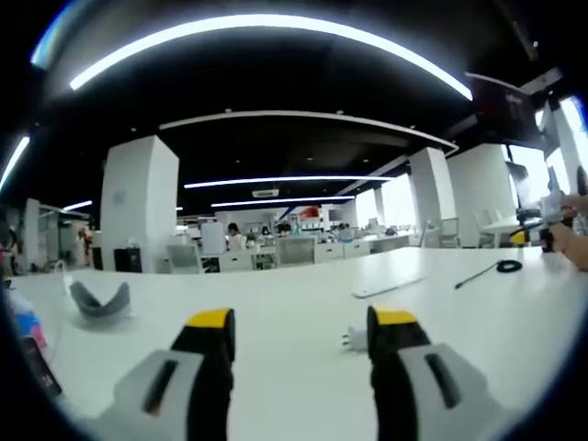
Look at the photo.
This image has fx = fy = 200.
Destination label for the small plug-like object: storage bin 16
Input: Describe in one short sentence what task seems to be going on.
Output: A gripper seems to be reaching for small items lying on a table in an office.
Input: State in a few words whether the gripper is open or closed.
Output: The gripper is open.
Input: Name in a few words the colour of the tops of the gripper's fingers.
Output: Yellow-orange.
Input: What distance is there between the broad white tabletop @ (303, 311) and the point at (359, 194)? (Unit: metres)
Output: About 5.8 meters.
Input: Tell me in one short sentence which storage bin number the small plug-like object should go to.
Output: The small plug-like object should go to storage bin 16.
